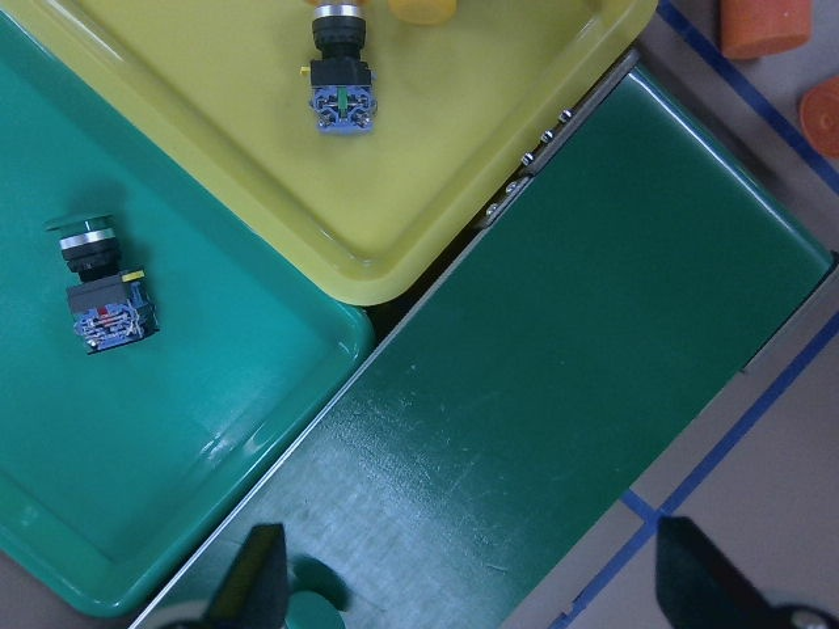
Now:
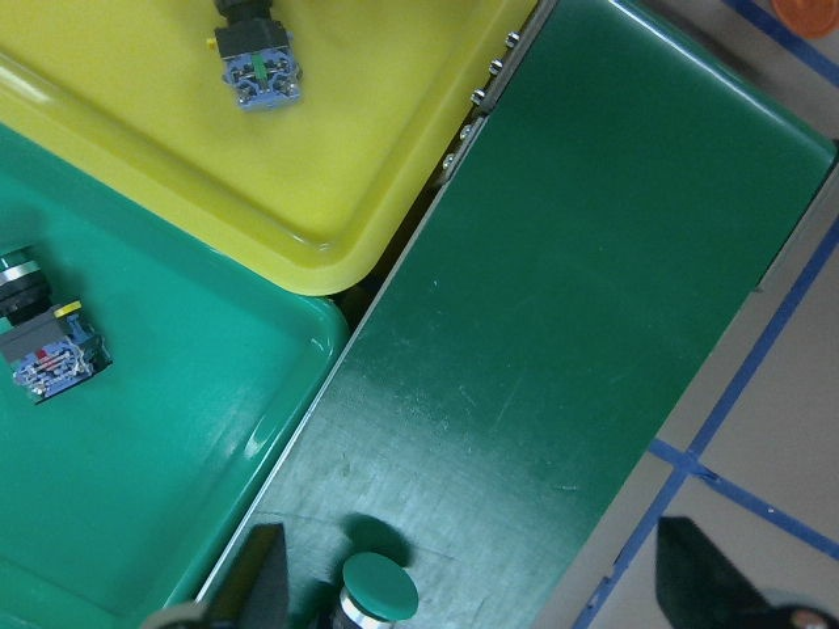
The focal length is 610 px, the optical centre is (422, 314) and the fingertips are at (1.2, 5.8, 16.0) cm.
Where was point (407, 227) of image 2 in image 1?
[442, 260]
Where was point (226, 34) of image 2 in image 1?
[319, 66]
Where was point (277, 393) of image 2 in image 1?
[295, 388]
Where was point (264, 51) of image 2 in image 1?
[349, 86]
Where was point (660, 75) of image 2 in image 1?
[686, 167]
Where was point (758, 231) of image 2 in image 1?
[751, 319]
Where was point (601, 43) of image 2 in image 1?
[640, 132]
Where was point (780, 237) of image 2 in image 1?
[770, 330]
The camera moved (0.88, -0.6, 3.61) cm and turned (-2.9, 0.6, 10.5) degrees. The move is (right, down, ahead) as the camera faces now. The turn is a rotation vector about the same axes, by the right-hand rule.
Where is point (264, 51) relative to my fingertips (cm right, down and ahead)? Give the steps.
Match in image 1: (349, 86)
Lens distortion: small
Without the rotation = (349, 86) rotated by (2.9, -0.6, -10.5) degrees = (297, 68)
Shift in x = 297 - 264 = 33 px
Pixels from centre = 297 - 422 = -125 px
Depth = (focal length * move right - pixels from centre * move ahead) / shift = (610 * 0.88 - (-125) * 3.61) / 33 = (536.8 - (-451.25)) / 33 = 988.05 / 33 = 29.9 cm
Right of the camera = (x - centre x) * depth / focal length = (264 - 422) * 29.9 / 610 = -7.7 cm
Down from the camera = (y - centre y) * depth / focal length = (51 - 314) * 29.9 / 610 = -12.9 cm
Offset = (right, down, depth) - fingertips = (-7.7, -12.9, 29.9) - (1.2, 5.8, 16.0) = (-8.9, -18.7, 13.9) cm
Between the fingers? no
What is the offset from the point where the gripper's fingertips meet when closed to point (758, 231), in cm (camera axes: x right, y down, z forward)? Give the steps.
Match in image 1: (751, 319)
Lens distortion: small
Without the rotation = (751, 319) rotated by (2.9, -0.6, -10.5) degrees = (737, 229)
Shift in x = 737 - 758 = -21 px
Pixels from centre = 737 - 422 = 315 px
Depth = (focal length * move right - pixels from centre * move ahead) / shift = (610 * 0.88 - 315 * 3.61) / (-21) = (536.8 - 1137.15) / (-21) = -600.35 / (-21) = 28.6 cm
Right of the camera = (x - centre x) * depth / focal length = (758 - 422) * 28.6 / 610 = 15.8 cm
Down from the camera = (y - centre y) * depth / focal length = (231 - 314) * 28.6 / 610 = -3.9 cm
Offset = (right, down, depth) - fingertips = (15.8, -3.9, 28.6) - (1.2, 5.8, 16.0) = (14.6, -9.7, 12.6) cm
Between the fingers? no
